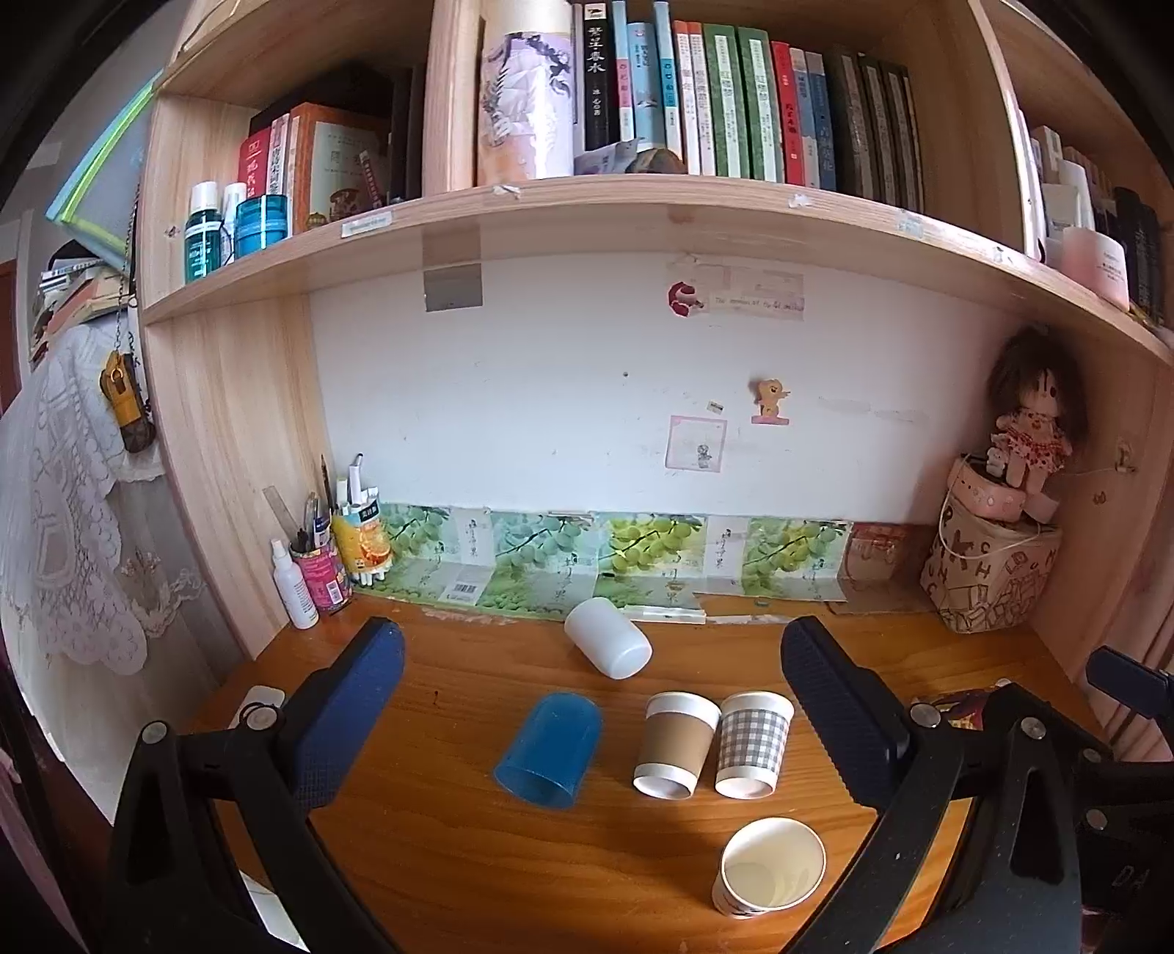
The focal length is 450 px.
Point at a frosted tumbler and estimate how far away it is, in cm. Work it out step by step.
Location: (596, 627)
Edges: (587, 658), (627, 618)
Apparent size = sqrt((627 - 587)^2 + (658 - 618)^2) = 57 px
Real size: about 6.2 cm
Depth = focal length * real size / apparent size = 450 * 6.2 / 57 = 48.9 cm
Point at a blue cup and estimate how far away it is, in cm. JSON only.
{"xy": [544, 766], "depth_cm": 30.9}
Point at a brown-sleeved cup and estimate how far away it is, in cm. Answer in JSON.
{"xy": [679, 720], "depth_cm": 34.3}
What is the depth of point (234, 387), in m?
0.422
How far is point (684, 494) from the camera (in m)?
0.588
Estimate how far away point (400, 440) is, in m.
0.615
